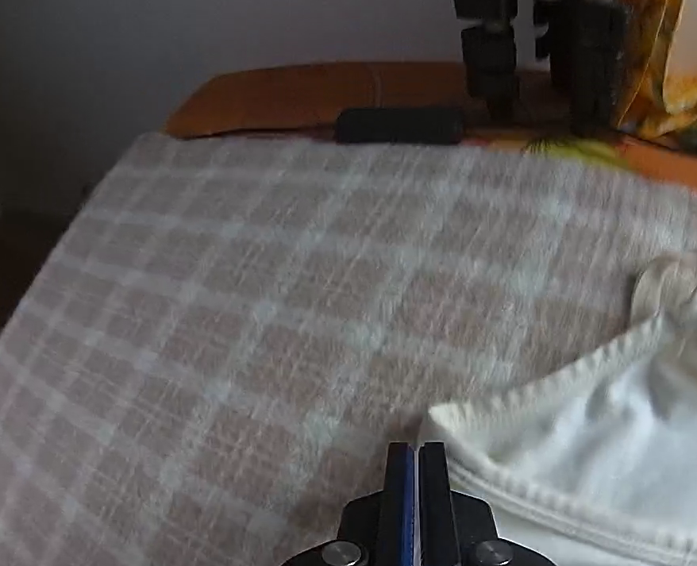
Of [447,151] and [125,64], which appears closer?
[447,151]

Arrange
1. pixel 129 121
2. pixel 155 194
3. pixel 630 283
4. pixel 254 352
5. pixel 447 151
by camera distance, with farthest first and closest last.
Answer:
pixel 129 121, pixel 155 194, pixel 447 151, pixel 254 352, pixel 630 283

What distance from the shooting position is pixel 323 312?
191 mm

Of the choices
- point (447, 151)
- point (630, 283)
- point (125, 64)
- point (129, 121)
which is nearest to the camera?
point (630, 283)

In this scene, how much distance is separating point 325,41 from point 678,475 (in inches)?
12.17

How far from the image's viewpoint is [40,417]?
209 millimetres

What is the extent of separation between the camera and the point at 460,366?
0.16 meters

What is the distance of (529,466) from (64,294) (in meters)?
0.27

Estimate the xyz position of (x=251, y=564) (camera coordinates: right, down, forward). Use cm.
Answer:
(-3.6, 9.2, 14.1)

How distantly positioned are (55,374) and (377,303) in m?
0.18

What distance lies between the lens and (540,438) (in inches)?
5.01

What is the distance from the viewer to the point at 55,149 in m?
0.65

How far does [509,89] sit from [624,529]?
188 mm

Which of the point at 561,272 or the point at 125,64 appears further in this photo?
the point at 125,64

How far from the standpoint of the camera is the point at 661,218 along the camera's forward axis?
16.8 cm

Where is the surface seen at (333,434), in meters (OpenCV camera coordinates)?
(-0.006, 0.051, 0.160)

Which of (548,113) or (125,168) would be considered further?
(125,168)

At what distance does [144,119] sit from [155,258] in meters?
0.30

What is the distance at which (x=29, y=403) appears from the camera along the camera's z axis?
0.715ft

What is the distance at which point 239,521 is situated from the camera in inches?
5.94

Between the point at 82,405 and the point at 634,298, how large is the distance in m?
0.24

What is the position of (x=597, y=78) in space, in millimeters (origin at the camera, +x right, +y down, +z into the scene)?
(101, -90, 172)

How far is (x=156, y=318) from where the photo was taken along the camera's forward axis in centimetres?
21.8
